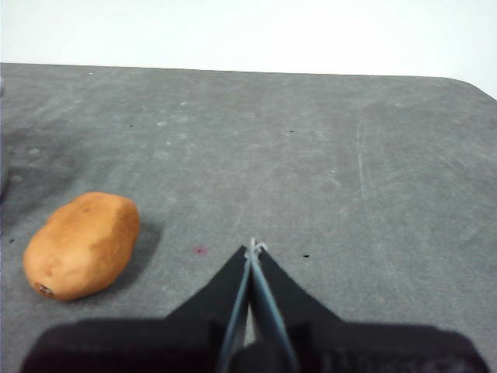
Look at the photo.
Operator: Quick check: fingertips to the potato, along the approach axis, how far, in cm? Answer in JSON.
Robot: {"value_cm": 8.3}
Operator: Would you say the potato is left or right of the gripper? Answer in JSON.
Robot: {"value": "left"}
